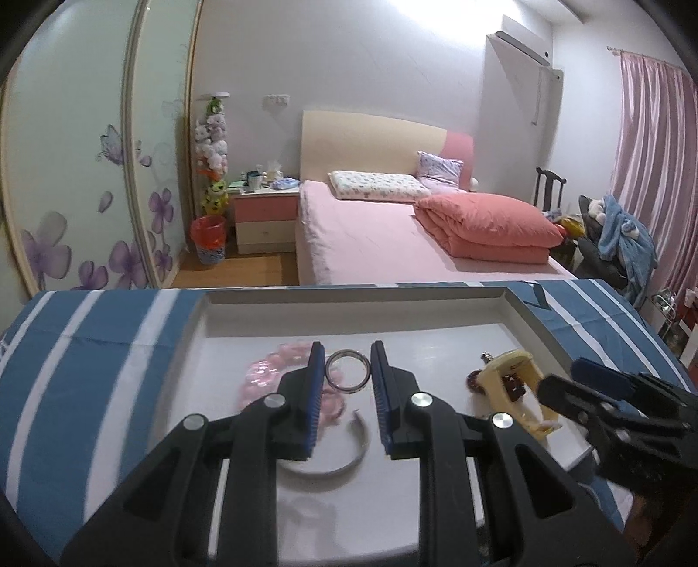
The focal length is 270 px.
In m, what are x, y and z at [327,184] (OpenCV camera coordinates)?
(-0.151, -0.747, 1.899)

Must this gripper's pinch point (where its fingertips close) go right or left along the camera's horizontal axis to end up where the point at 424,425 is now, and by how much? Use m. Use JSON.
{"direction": "right", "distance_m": 0.022}

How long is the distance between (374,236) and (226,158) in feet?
4.535

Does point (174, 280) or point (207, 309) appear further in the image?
point (174, 280)

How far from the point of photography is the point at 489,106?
1840 mm

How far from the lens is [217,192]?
1.662 m

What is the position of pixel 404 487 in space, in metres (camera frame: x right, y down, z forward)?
(0.035, 0.124, 0.127)

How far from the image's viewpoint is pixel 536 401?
180 millimetres

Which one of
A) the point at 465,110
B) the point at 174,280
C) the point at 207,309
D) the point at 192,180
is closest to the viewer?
the point at 207,309

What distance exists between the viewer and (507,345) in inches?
9.44

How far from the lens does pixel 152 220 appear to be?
1.190 metres

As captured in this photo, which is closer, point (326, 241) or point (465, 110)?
point (326, 241)

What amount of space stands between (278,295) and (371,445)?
0.486 ft

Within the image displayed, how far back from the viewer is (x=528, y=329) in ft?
0.784

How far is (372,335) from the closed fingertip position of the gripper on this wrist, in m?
0.115

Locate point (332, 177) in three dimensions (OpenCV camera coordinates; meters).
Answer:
(-0.113, -0.759, 1.793)

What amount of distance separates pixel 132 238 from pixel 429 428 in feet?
4.908

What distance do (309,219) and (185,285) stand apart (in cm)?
89.7

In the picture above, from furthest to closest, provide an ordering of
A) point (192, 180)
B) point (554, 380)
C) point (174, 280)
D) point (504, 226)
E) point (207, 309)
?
point (192, 180) > point (174, 280) > point (504, 226) > point (207, 309) > point (554, 380)

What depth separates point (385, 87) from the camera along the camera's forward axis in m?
1.666

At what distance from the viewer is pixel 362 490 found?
12.5 centimetres

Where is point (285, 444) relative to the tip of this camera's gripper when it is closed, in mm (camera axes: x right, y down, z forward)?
(-16, 8, -70)

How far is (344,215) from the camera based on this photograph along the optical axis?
139.1 cm

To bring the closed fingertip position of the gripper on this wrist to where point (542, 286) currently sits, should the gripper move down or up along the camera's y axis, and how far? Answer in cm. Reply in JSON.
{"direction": "up", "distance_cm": 3.1}

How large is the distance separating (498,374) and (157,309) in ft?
1.076

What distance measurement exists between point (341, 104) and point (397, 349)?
2.040 m

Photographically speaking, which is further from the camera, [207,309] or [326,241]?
[326,241]
